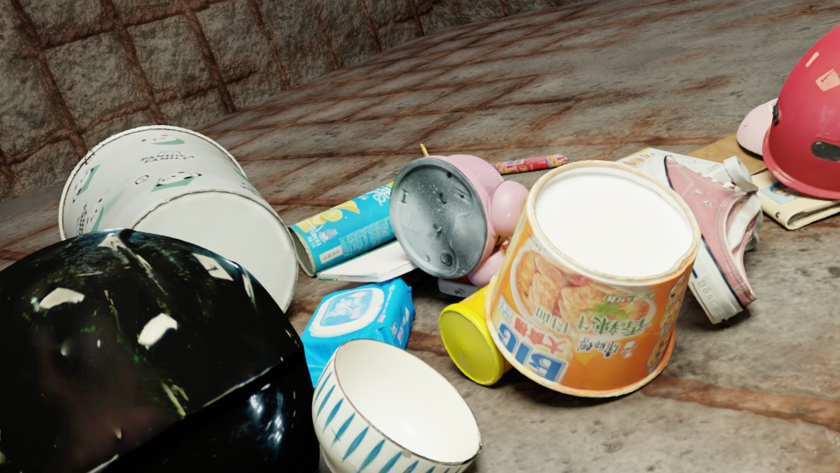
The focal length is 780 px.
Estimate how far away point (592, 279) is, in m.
0.51
